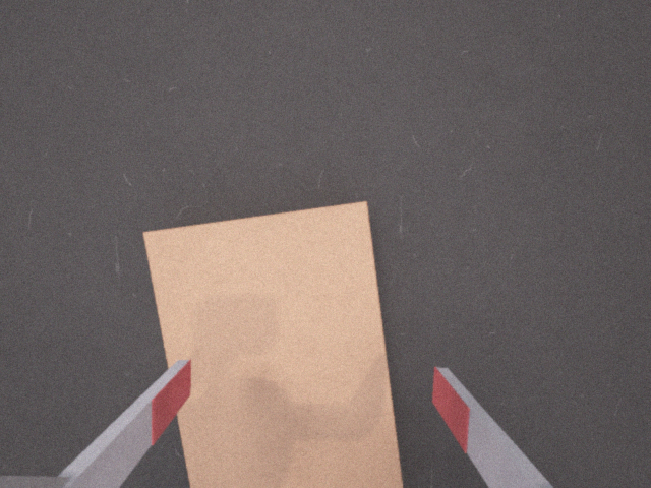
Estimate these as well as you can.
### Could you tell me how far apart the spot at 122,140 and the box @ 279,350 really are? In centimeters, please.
Approximately 16.8 cm.

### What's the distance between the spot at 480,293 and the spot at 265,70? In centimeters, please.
Approximately 20.9 cm.

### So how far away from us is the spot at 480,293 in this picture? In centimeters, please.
Approximately 23.6 cm.

